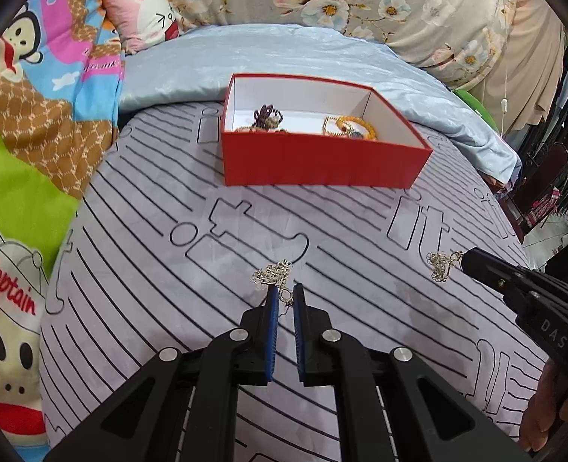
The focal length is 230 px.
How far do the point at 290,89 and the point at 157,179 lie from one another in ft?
0.778

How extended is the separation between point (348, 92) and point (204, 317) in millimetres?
371

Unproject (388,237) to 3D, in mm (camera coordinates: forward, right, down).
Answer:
(215, 104, 7)

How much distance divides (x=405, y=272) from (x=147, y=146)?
341mm

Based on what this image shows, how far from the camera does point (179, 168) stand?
0.236 m

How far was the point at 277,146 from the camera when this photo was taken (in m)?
0.194

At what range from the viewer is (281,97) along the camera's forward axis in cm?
31.8

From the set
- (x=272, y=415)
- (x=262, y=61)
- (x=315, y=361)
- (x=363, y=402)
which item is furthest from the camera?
(x=262, y=61)

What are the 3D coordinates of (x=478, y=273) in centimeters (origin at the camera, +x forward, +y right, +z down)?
(11.7, 13.8, 3.0)

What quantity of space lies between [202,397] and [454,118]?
702 mm

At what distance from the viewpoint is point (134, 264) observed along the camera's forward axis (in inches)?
6.55

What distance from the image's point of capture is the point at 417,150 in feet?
0.686

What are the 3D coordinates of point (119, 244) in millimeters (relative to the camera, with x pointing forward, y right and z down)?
(174, -152, 12)

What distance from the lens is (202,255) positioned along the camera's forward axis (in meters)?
0.182

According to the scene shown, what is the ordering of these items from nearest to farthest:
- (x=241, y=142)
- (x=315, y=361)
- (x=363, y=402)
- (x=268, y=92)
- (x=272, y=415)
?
(x=363, y=402) → (x=315, y=361) → (x=272, y=415) → (x=241, y=142) → (x=268, y=92)

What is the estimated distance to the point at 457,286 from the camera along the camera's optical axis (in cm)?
19.2

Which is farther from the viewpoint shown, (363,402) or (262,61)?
(262,61)

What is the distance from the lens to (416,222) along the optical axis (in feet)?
0.760

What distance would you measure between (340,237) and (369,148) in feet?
0.301

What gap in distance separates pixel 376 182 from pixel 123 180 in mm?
295

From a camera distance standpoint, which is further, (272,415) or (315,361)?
(272,415)

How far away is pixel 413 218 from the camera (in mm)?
234
